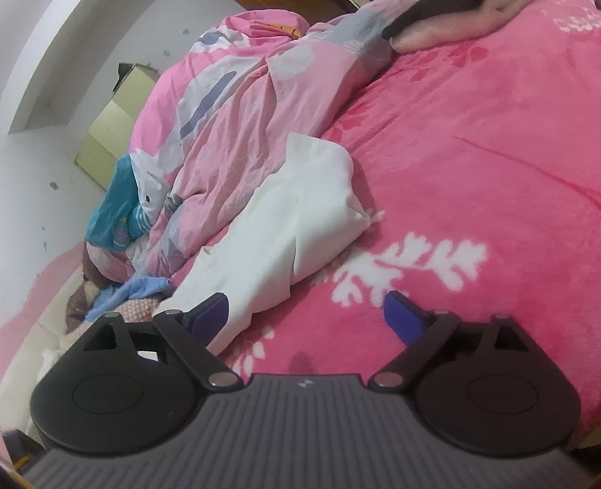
camera to the spot at (490, 77) distance pls
A rough figure will do. The spot at (490, 77) lies at roughly 20 centimetres from the camera.
Report the point-to-point distance between the spot at (271, 110) and the spot at (125, 27). A rough figure will do. In the real scene, the spot at (271, 110) and the spot at (125, 27) are separated by 278 centimetres, point to point.
The spot at (271, 110) is how far from the camera? A rough figure will do. The distance between the camera and the spot at (271, 110) comes out to 54 centimetres.
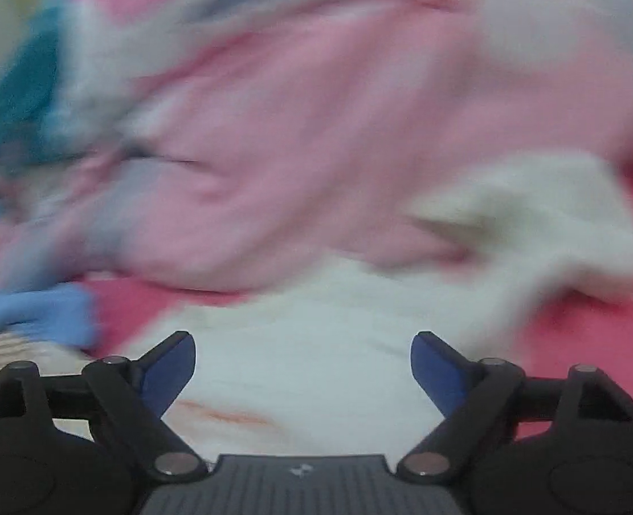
camera to the spot at (112, 73) distance pls
A rough figure will do. The spot at (112, 73) lies at roughly 48 centimetres from the camera.
Report the point-to-point distance between the spot at (357, 29) and the spot at (301, 202). A rough figure will do. In the real scene, the spot at (357, 29) and the spot at (301, 202) are separated by 17 centimetres, point to point.
The spot at (301, 202) is how far from the camera? A rough figure will do. The distance between the camera and the spot at (301, 202) comes out to 36 centimetres.
